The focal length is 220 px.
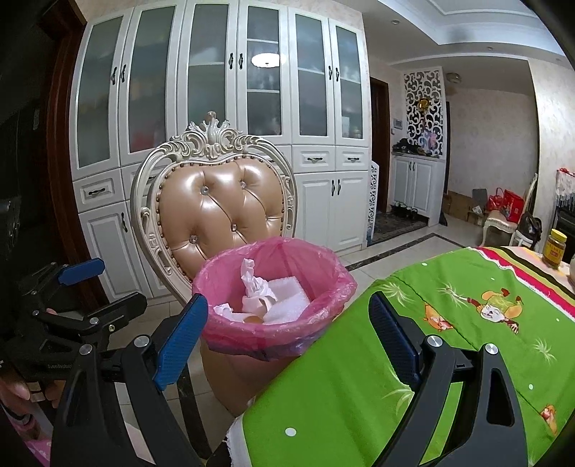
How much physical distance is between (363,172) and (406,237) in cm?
110.8

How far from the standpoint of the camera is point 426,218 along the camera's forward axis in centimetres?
277.0

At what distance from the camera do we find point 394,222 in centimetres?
281.2

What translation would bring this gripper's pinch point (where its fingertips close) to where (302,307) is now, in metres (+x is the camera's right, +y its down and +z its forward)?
(0.019, 0.069, 0.194)

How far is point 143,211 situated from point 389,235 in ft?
8.19

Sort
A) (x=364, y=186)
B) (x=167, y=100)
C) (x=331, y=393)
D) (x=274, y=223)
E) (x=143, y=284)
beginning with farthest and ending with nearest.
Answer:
(x=364, y=186), (x=143, y=284), (x=167, y=100), (x=274, y=223), (x=331, y=393)

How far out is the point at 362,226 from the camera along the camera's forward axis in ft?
6.73

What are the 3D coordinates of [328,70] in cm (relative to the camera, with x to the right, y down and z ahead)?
(30.6, -129.6, 134.9)

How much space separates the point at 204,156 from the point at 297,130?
104.4cm

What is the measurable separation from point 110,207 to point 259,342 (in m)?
1.38

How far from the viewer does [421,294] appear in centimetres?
32.3

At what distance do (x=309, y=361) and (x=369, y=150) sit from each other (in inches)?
76.18

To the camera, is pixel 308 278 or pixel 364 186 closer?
pixel 308 278

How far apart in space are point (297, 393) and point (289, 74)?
168.3cm

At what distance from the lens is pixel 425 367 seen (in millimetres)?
60

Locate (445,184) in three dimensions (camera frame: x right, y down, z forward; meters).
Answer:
(2.804, -0.959, 3.191)

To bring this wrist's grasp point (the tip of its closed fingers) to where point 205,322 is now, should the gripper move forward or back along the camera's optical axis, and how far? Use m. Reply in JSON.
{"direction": "back", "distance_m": 0.021}

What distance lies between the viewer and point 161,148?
47.8 centimetres

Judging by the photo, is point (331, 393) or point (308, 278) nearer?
point (331, 393)

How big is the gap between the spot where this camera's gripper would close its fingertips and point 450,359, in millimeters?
94

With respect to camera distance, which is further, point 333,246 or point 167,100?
point 333,246

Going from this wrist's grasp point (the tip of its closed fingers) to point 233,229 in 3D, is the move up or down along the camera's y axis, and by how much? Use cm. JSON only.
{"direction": "up", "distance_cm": 5.8}

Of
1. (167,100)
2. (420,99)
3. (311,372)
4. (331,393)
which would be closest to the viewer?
(331,393)

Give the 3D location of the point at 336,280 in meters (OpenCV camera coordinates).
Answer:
(0.074, 0.068, 0.340)

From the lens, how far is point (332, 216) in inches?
71.76

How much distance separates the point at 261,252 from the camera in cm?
43.9

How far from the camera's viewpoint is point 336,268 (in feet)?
1.16
